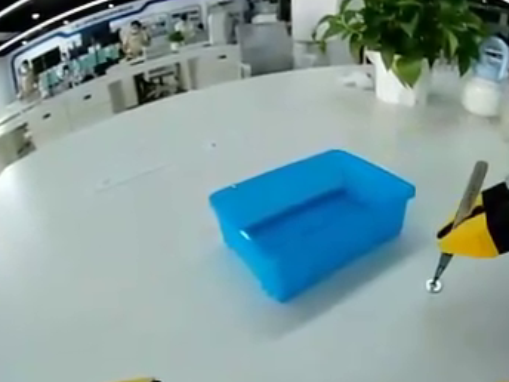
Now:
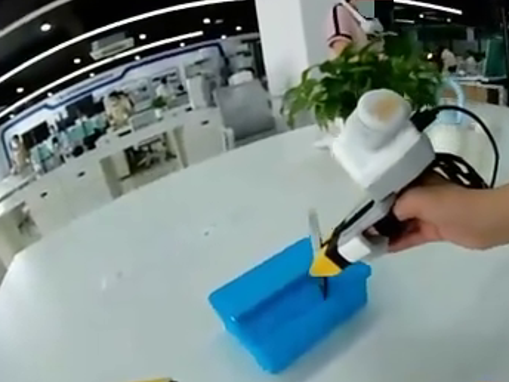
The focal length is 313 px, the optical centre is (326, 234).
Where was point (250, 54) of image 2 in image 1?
[277, 1]
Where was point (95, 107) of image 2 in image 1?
[110, 37]
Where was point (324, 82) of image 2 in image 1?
[364, 12]
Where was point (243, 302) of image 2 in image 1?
[252, 213]
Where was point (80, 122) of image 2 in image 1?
[93, 50]
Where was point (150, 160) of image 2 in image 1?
[159, 93]
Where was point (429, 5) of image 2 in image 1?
out of view
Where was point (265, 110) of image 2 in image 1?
[286, 52]
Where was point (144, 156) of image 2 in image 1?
[154, 88]
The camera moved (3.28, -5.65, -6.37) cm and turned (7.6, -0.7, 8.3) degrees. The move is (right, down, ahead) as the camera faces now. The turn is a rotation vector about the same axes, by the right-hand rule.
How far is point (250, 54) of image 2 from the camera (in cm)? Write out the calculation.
In image 1: (277, 1)
Lens distortion: too large to triangulate
Depth by eye ≈ 512.1 cm
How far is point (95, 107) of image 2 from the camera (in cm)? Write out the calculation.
In image 1: (110, 37)
Lens distortion: too large to triangulate
Depth by eye ≈ 381.3 cm
